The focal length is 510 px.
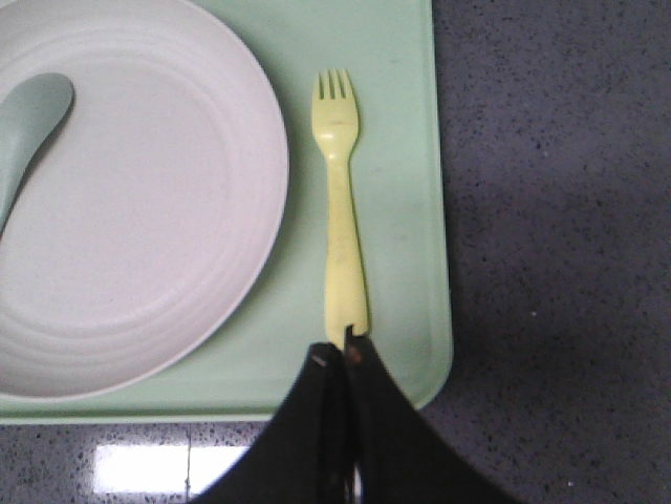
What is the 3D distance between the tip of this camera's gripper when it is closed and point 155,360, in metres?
0.159

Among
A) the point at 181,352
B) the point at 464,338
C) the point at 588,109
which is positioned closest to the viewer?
the point at 181,352

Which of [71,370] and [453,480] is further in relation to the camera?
[71,370]

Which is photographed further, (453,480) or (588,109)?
(588,109)

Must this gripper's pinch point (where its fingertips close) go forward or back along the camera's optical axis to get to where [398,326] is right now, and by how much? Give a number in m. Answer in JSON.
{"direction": "forward", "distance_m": 0.151}

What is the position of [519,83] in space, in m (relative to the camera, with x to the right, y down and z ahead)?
(0.106, -0.088, 0.294)

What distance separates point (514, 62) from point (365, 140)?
9.7 centimetres

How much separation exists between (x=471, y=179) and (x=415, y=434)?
0.226 metres

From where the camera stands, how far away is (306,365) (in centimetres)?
10.0

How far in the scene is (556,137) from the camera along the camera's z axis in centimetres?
28.6

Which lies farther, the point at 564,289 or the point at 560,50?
the point at 560,50

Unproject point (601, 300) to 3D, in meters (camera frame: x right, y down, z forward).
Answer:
(0.137, 0.031, 0.264)

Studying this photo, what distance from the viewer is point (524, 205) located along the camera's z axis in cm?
27.8

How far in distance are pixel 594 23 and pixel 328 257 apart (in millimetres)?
204

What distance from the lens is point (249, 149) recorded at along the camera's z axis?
28.6cm

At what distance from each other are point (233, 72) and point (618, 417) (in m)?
0.265

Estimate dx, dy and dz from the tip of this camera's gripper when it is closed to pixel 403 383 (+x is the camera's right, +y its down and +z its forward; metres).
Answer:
(0.033, 0.040, 0.144)

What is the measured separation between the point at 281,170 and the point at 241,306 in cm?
7.6

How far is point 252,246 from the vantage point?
0.869 ft

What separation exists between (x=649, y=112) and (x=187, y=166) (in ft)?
0.843

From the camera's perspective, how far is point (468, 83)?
0.297 m

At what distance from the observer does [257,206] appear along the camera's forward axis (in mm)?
276

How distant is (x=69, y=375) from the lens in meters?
0.257

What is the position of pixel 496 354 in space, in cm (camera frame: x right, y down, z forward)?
(8.3, 5.8, 26.3)

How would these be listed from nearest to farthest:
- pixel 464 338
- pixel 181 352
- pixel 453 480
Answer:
1. pixel 453 480
2. pixel 181 352
3. pixel 464 338

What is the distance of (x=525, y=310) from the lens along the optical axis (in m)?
0.266

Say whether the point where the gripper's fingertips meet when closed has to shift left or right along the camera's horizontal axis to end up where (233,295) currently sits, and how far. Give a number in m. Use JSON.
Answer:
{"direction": "left", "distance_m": 0.051}
